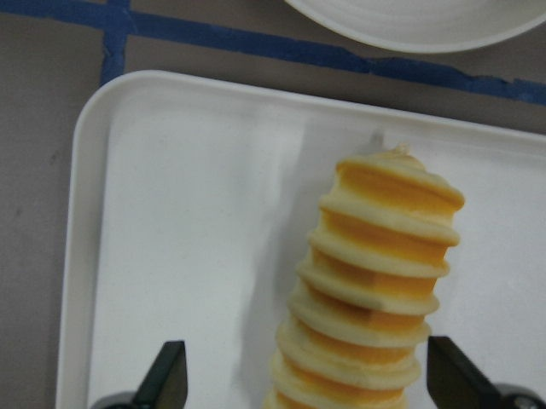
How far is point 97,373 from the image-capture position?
201 mm

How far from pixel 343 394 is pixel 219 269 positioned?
7.9 centimetres

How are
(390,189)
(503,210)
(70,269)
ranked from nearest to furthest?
(390,189)
(70,269)
(503,210)

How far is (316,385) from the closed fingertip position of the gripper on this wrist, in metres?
0.021

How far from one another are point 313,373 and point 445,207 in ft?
0.289

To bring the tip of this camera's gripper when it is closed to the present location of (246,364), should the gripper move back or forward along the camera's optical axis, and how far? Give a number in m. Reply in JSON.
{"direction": "forward", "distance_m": 0.046}

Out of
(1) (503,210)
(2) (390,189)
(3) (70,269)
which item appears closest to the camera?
(2) (390,189)

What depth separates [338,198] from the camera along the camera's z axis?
0.165 metres

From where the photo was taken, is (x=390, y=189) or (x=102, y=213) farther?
(x=102, y=213)

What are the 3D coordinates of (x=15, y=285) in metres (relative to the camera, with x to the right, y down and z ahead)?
(-0.126, 0.040, 0.192)

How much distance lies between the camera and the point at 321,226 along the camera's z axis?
171mm

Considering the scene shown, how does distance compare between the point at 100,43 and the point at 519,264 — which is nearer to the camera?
the point at 100,43

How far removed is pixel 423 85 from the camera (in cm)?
18.8

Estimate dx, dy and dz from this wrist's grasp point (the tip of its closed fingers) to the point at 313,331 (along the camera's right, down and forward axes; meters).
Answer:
(0.005, -0.004, 0.009)

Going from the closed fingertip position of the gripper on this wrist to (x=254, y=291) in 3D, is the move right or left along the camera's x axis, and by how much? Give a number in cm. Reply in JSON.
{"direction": "left", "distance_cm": 2.2}

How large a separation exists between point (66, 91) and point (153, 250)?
8.2cm

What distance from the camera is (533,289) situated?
0.211m

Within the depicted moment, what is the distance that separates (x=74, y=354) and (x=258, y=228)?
0.109 m

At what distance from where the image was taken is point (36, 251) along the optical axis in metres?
0.190

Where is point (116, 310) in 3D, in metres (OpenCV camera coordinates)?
(-0.078, 0.052, 0.196)

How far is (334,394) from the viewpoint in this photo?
0.164 meters

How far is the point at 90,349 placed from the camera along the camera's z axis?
0.198 meters

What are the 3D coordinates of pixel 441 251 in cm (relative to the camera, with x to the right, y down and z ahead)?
(6.8, 1.9, 16.2)

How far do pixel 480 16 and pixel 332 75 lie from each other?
2.68 inches

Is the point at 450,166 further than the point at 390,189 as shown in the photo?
Yes

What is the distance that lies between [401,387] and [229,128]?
0.446 feet

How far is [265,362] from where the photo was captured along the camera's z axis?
0.678 feet
